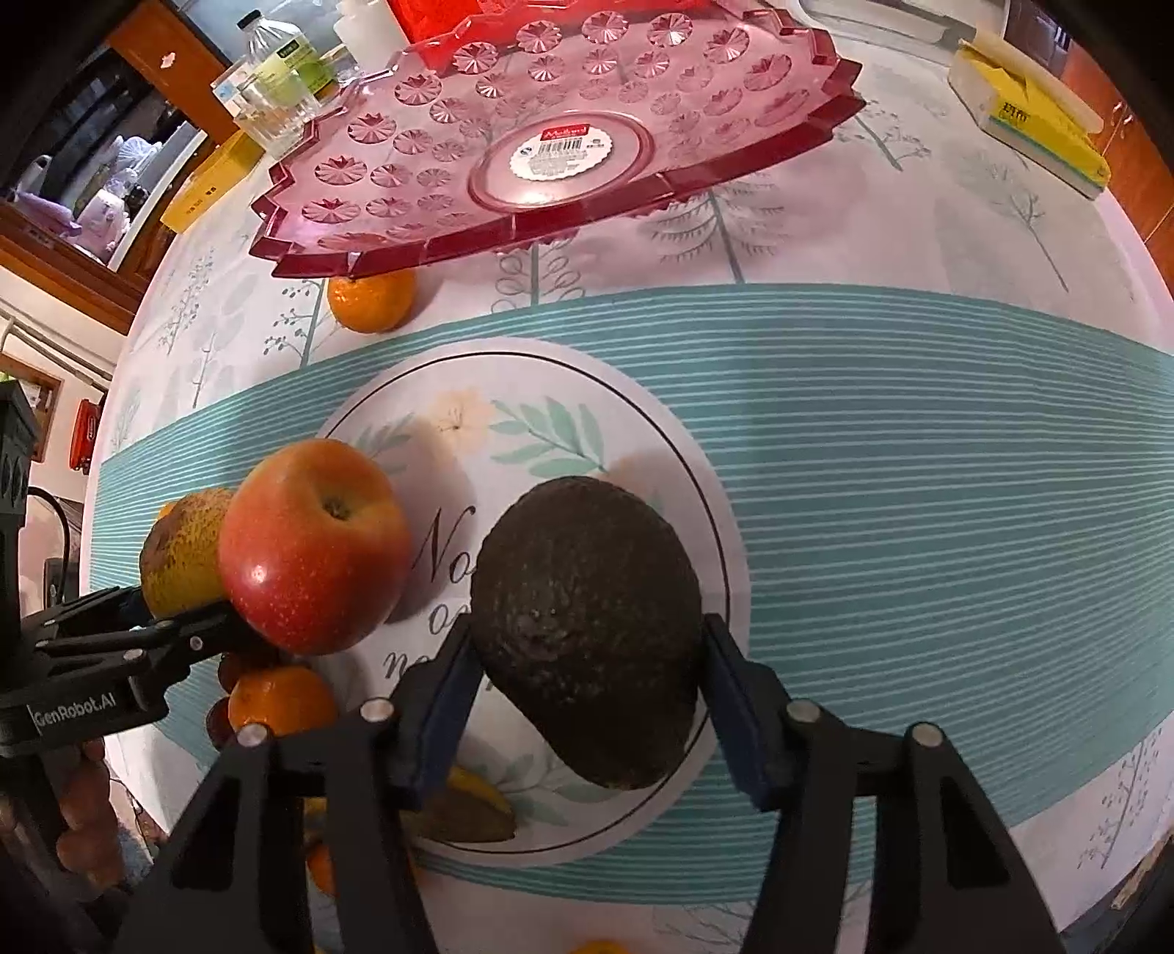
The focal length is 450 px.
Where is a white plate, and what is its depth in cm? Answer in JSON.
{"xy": [467, 425], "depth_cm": 16.1}
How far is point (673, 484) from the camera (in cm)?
14.1
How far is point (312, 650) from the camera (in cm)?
11.4
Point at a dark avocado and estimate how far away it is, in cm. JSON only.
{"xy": [585, 584], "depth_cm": 9.0}
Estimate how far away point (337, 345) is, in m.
0.186
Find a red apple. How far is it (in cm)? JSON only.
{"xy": [315, 541], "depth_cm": 10.6}
